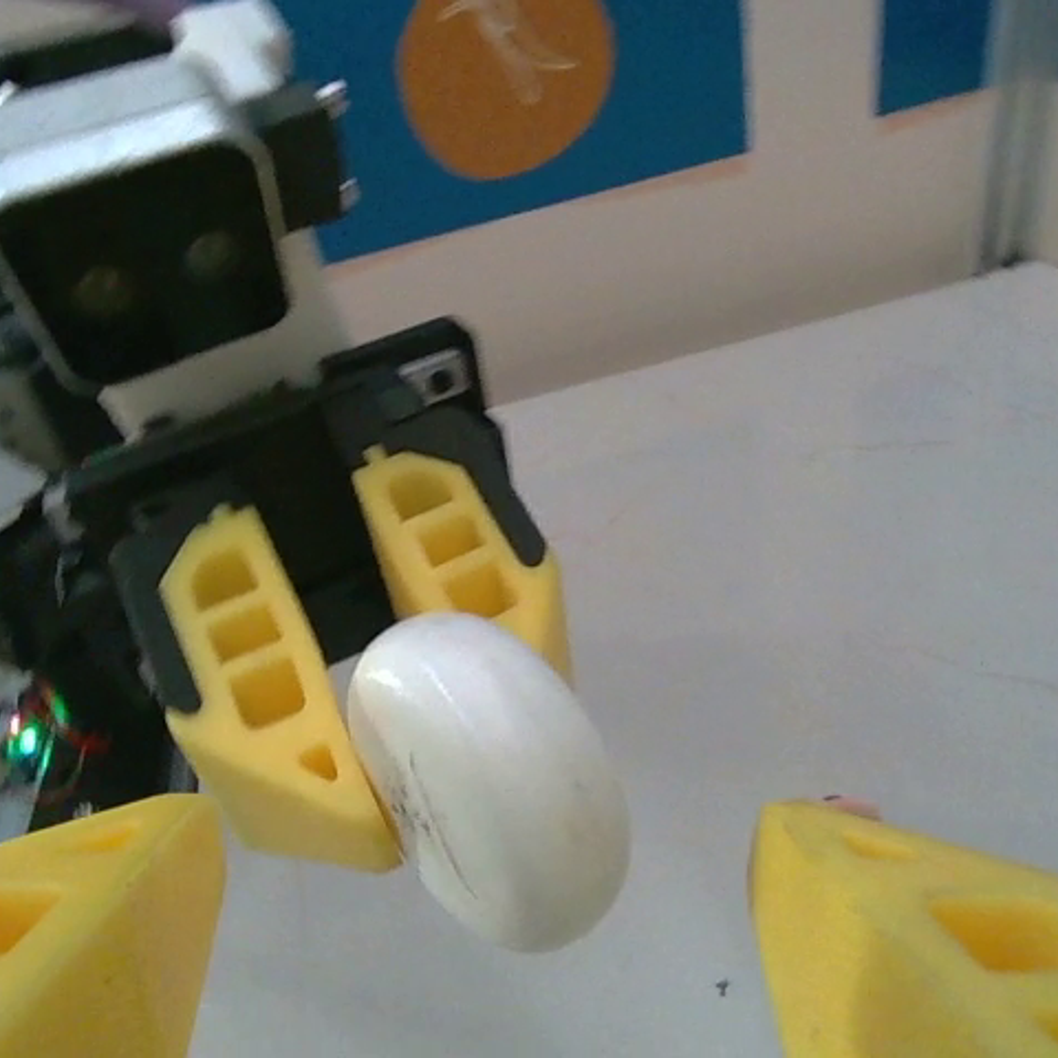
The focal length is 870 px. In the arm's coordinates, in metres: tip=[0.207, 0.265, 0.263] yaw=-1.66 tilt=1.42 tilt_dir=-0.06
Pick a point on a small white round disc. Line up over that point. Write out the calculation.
Small white round disc: pixel (486, 761)
Spot straight below the gripper: (512, 931)
Error right in the picture ≈ 0.000 m
Error up in the picture ≈ 0.011 m
Picture right, in the arm's axes = (cos(yaw), sin(yaw)) = (cos(-1.66), sin(-1.66)) = (-0.089, -0.996)
Picture up, in the arm's axes = (-sin(yaw), cos(yaw)) = (0.996, -0.089)
Move = error right × picture right + error up × picture up = 0.000 × (-0.089, -0.996) + 0.011 × (0.996, -0.089) = (0.011, -0.001) m
Goal = tip + move = (0.207, 0.265) + (0.011, -0.001) = (0.218, 0.264) m
Length of the move = √(0.011² + (-0.001)²) = 0.011 m
Lined up already (within 0.02 m)? 0.011 < 0.02, so yes
